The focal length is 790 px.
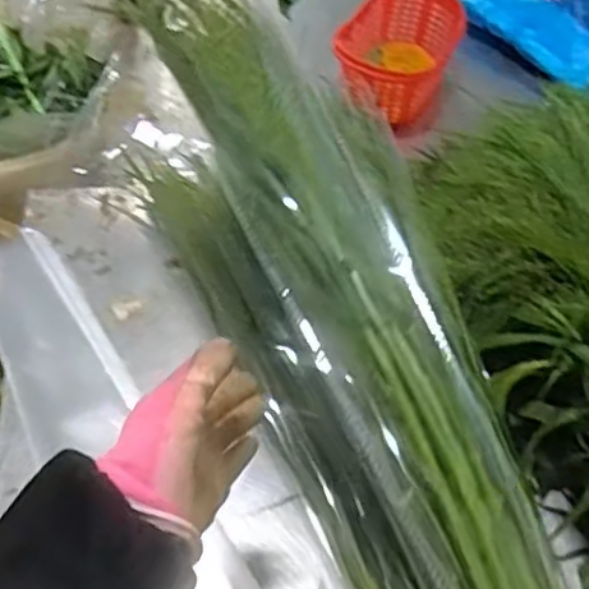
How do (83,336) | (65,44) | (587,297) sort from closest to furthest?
1. (587,297)
2. (83,336)
3. (65,44)

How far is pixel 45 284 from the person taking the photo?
84.7 cm

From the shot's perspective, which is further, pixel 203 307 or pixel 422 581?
pixel 203 307

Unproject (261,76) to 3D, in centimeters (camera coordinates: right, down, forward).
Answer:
(-2.3, -14.8, 54.1)

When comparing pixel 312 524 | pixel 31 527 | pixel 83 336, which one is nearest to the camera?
pixel 31 527

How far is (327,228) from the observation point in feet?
1.581

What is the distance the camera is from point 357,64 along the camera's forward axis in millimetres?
994

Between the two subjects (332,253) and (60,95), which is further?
(60,95)

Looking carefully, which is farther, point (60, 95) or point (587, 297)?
point (60, 95)

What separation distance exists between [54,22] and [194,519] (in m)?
1.542

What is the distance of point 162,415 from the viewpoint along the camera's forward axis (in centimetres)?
39.5

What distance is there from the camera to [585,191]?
2.106ft

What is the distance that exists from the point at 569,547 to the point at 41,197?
69.0 cm

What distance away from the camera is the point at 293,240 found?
0.500 meters

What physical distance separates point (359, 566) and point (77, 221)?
1.669 feet

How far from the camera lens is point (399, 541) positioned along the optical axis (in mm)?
662

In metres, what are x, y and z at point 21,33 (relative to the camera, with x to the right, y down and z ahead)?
(-0.593, -0.565, 1.730)

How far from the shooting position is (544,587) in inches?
24.31

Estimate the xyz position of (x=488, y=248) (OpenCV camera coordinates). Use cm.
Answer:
(16.9, -4.0, 68.8)

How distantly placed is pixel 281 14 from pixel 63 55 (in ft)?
2.246

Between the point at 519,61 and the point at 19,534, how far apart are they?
997mm

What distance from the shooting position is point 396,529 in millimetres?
667

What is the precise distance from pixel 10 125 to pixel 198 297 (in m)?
0.731
